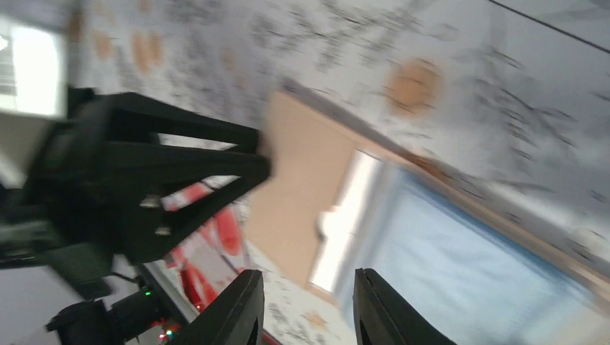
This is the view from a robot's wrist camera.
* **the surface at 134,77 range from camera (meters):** 0.33
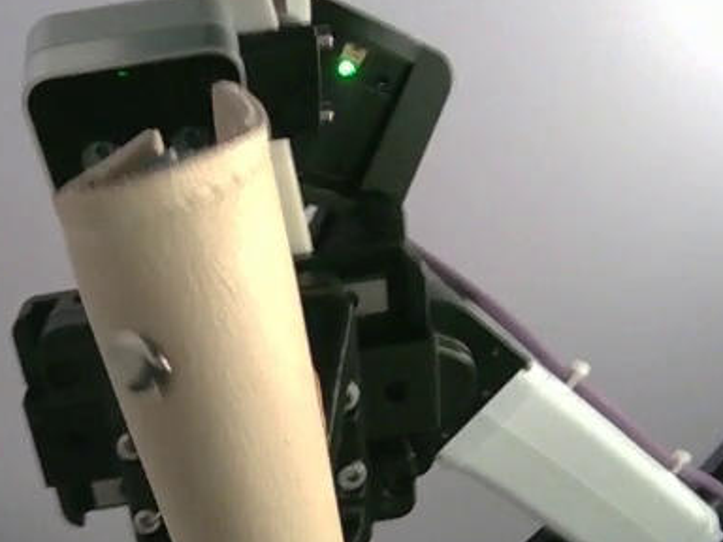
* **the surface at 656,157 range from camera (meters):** 0.72
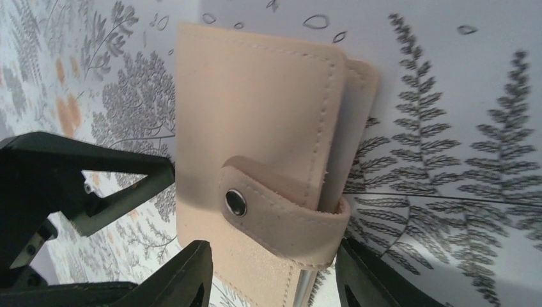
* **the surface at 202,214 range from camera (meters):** 0.12
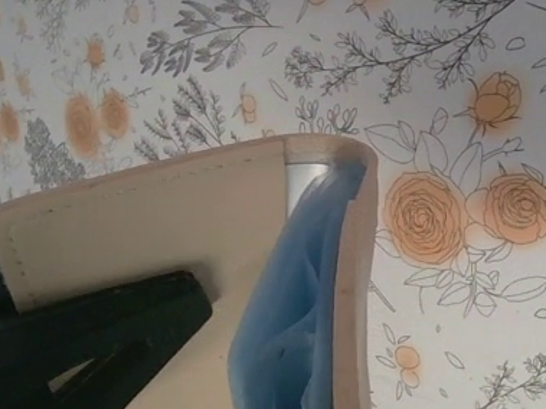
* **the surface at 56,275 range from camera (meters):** 0.13
